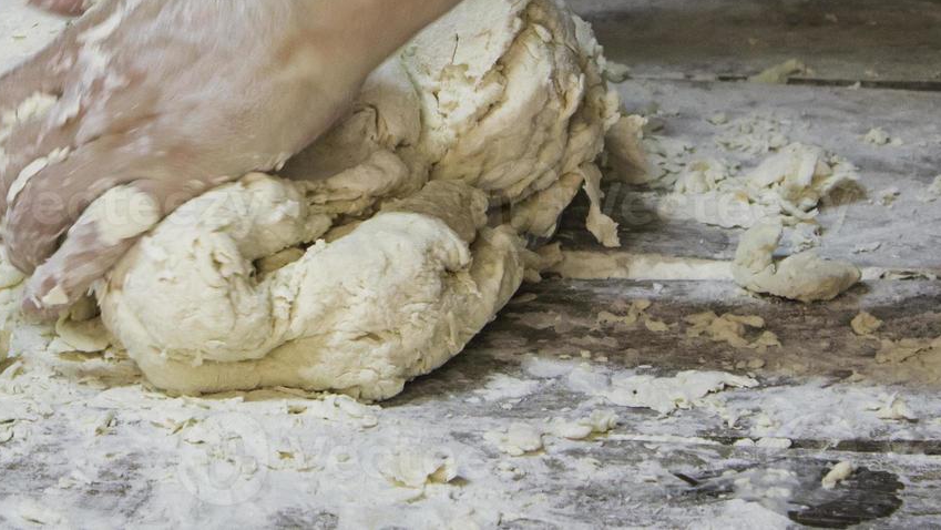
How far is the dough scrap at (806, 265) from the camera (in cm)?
275.9
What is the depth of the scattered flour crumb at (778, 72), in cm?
294.8
